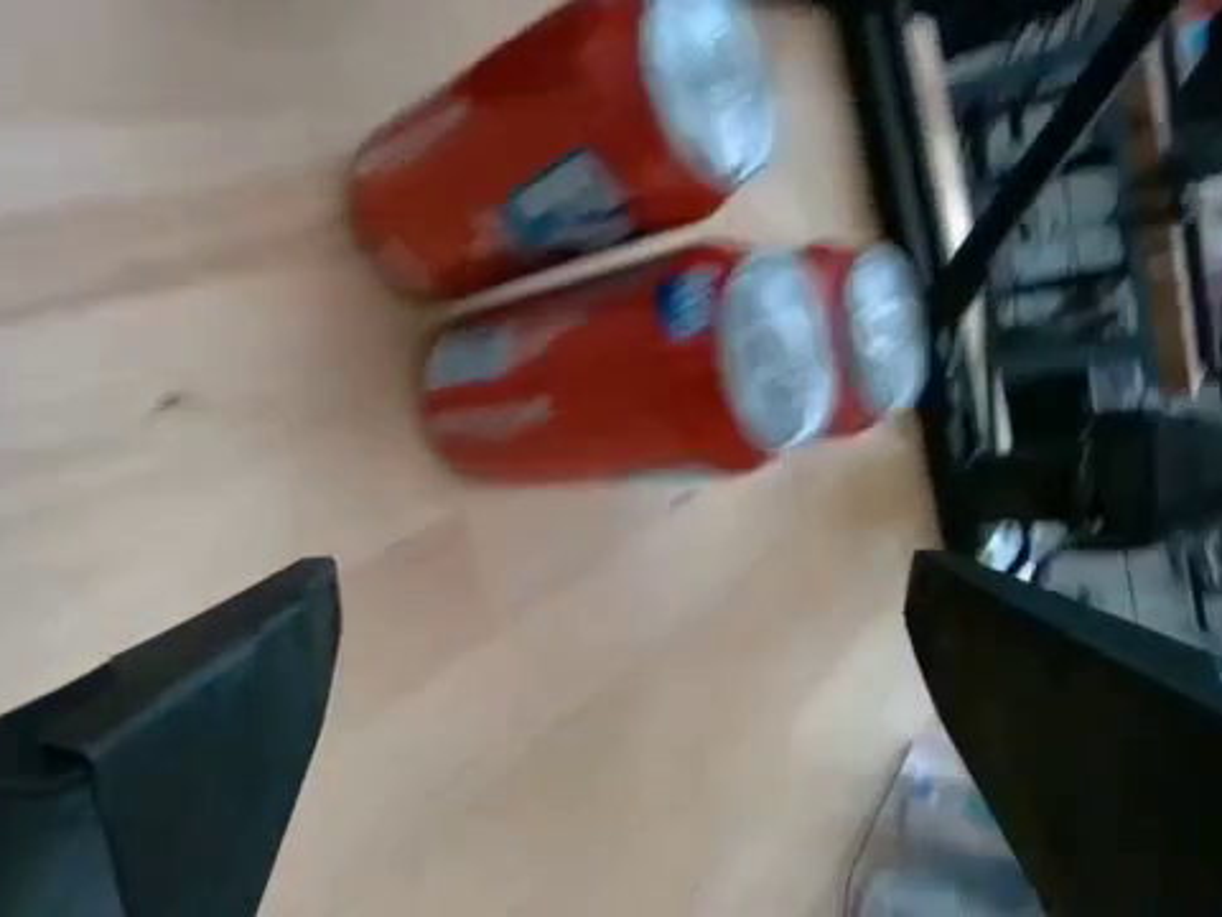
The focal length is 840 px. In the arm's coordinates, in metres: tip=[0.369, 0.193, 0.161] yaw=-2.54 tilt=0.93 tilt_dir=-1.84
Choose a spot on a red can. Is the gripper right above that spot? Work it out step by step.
Red can: at (726, 355)
Where the gripper would land: (151, 608)
Offset right in the picture ≈ 0.081 m
Offset up in the picture ≈ 0.060 m
Picture right, in the arm's axes = (cos(yaw), sin(yaw)) = (cos(-2.54), sin(-2.54)) = (-0.824, -0.566)
Picture up, in the arm's axes = (-sin(yaw), cos(yaw)) = (0.566, -0.824)
Move = offset right × picture right + offset up × picture up = 0.081 × (-0.824, -0.566) + 0.060 × (0.566, -0.824) = (-0.033, -0.095) m
New position = tip + move = (0.369, 0.193) + (-0.033, -0.095) = (0.336, 0.098) m
Length of the move = √((-0.033)² + (-0.095)²) = 0.101 m
Lined up (within 0.02 m)? 0.101 ≥ 0.02, so no
